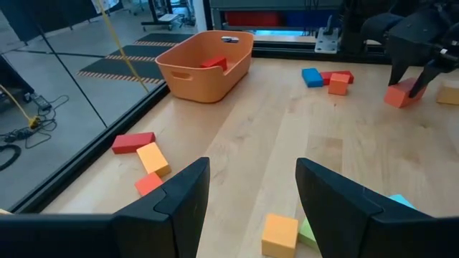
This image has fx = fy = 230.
Q: In this photo, with respect to the small light-blue block at [313, 79], does the orange block at [155, 163] appear left or right? Answer in JSON.
A: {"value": "left"}
Q: So to get the small light-blue block at [313, 79] to the orange block at [155, 163], are we moving it closer to the camera or farther from the camera? Answer in JSON.
A: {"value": "closer"}
Q: In image coordinates, must the orange cube at [340, 79] move up or down to reach the orange block at [155, 163]? Answer in JSON.
A: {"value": "down"}
